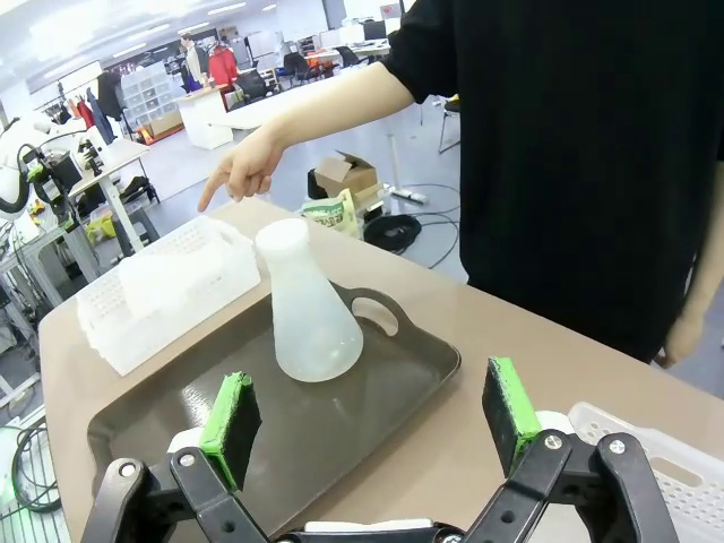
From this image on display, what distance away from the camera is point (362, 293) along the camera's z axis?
0.51 meters

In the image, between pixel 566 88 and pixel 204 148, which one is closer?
pixel 566 88

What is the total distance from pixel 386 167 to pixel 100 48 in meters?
4.59

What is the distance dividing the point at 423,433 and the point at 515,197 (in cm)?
29.0

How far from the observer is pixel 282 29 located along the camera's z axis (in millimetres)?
5451

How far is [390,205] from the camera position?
8.661ft

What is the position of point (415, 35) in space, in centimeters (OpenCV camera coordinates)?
(6.8, -31.7, 46.3)

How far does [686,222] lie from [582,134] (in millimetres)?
154

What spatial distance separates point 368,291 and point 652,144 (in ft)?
1.20

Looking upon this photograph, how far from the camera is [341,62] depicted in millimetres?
5843

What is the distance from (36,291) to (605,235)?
8.275 feet

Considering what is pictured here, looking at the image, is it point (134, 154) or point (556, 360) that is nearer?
point (556, 360)

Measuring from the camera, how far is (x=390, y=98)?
20.78 inches

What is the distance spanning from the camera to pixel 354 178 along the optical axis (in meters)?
2.28

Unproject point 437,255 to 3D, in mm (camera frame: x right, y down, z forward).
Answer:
(377, -135, 2078)

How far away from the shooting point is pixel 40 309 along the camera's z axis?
6.149 ft

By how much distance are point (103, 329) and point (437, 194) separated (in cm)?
235.0

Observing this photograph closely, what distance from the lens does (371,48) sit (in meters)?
5.70

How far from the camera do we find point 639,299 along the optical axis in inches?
16.41

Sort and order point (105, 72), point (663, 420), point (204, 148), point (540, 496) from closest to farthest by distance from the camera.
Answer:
1. point (540, 496)
2. point (663, 420)
3. point (105, 72)
4. point (204, 148)

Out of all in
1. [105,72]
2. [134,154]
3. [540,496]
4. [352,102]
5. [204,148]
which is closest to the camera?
[540,496]

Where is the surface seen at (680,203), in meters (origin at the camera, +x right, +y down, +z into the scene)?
(0.332, -0.082, 0.334)

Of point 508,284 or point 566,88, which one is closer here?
point 566,88
